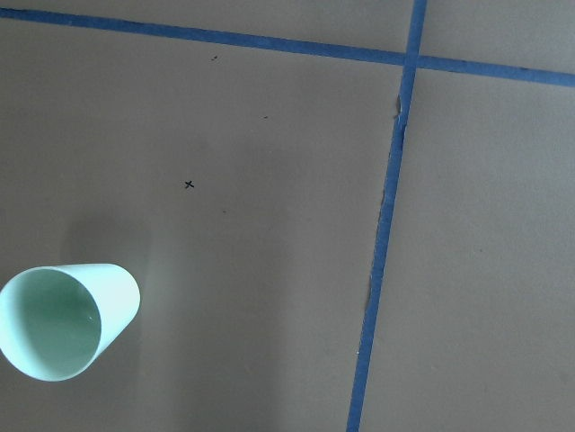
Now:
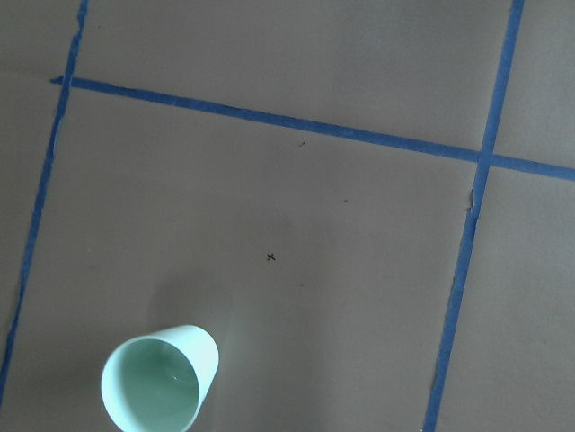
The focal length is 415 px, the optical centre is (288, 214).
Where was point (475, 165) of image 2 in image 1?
[401, 68]
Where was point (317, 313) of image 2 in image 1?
[243, 240]
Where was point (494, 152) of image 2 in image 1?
[420, 53]
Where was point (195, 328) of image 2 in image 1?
[111, 265]
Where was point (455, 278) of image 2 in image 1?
[384, 191]
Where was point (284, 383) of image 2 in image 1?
[213, 317]
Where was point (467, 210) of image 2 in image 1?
[394, 117]
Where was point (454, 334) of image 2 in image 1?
[386, 250]
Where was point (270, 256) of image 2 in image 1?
[189, 184]
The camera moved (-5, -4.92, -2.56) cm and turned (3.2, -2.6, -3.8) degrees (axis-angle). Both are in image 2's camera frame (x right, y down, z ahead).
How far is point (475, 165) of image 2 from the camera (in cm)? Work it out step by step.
In image 1: (401, 68)
Lens distortion: small
Without the rotation = (401, 68) rotated by (-3.2, 2.6, 3.8) degrees = (428, 100)
Parallax in y = 100 - 165 = -65 px
Pixels from centre = 100 - 214 = -114 px
Depth = (focal length * move down - pixels from centre * move ahead) / parallax = (415 * (-4.92) - (-114) * (-2.56)) / (-65) = (-2041.8 - 291.84) / (-65) = -2333.64 / (-65) = 35.9 cm
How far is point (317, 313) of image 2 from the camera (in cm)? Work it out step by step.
In image 1: (243, 240)
Lens distortion: small
Without the rotation = (243, 240) rotated by (-3.2, 2.6, 3.8) degrees = (259, 261)
Parallax in x = 259 - 317 = -58 px
Pixels from centre = 259 - 288 = -29 px
Depth = (focal length * move right - pixels from centre * move ahead) / parallax = (415 * (-5) - (-29) * (-2.56)) / (-58) = (-2075 - 74.24) / (-58) = -2149.24 / (-58) = 37.1 cm
